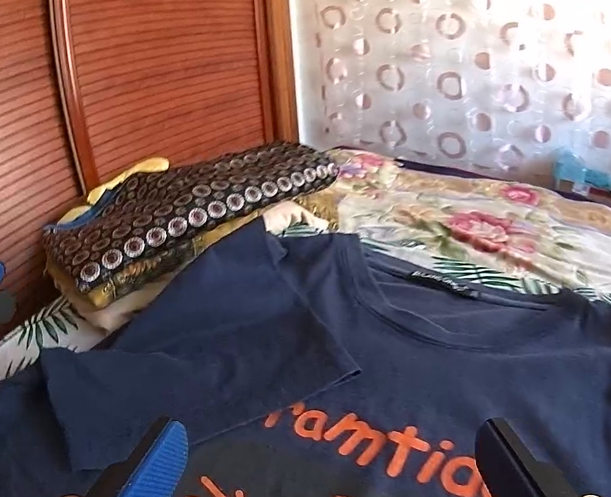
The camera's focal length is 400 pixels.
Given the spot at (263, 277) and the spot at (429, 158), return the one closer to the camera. the spot at (263, 277)
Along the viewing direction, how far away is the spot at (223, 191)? 37.2cm
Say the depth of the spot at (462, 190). 122.3cm
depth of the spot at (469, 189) 122.7cm
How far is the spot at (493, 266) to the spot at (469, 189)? 47.2cm
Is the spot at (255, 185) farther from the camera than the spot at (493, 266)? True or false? false
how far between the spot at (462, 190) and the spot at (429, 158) 82.4cm
